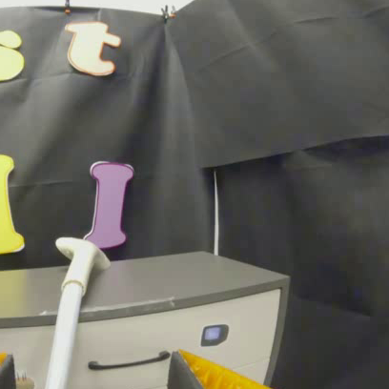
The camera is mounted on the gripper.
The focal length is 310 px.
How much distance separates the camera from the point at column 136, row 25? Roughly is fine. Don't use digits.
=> ninety-four centimetres
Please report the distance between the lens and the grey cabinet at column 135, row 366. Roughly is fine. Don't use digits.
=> thirty-seven centimetres
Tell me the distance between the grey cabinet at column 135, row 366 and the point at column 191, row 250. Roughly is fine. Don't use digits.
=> sixty centimetres
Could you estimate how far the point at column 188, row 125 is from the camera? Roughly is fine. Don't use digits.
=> one hundred centimetres
